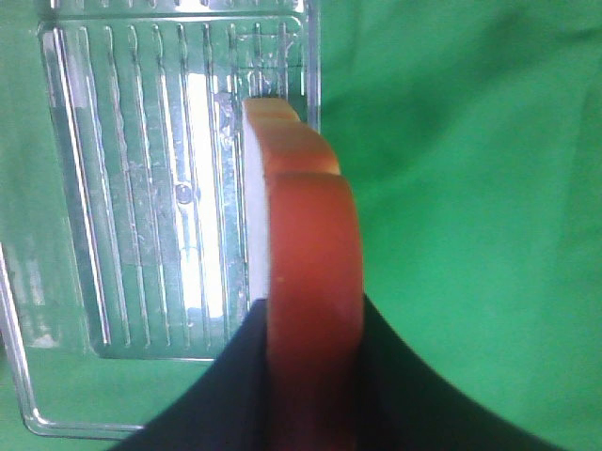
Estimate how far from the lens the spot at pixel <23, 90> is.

Its depth is about 0.219 m.

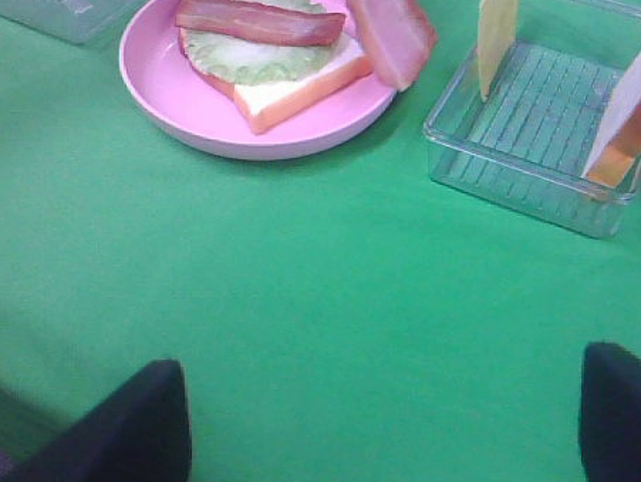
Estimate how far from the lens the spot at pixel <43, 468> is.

Its depth is about 0.087 m.

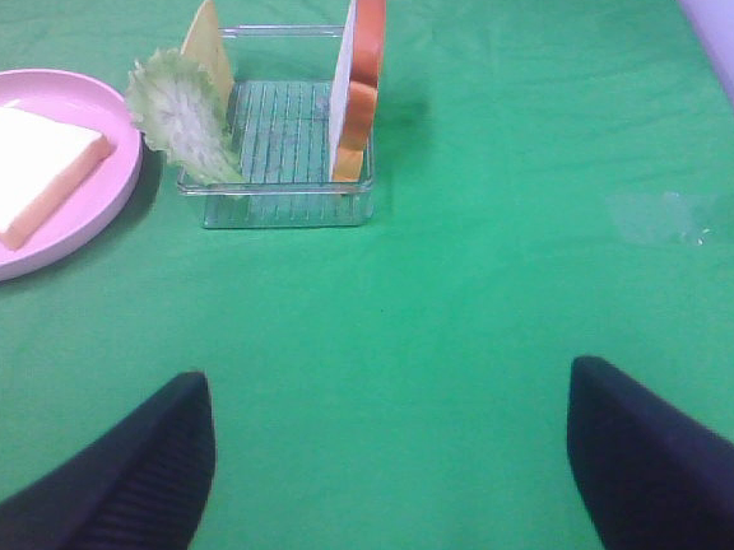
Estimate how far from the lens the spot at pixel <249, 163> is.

Its depth is about 0.492 m.

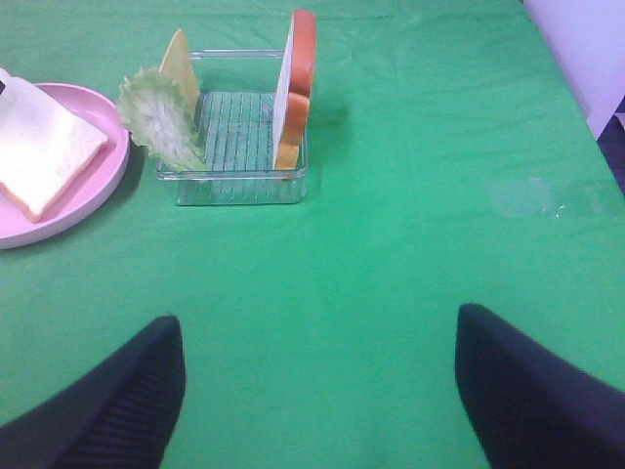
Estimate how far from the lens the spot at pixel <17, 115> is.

Its depth is about 0.480 m.

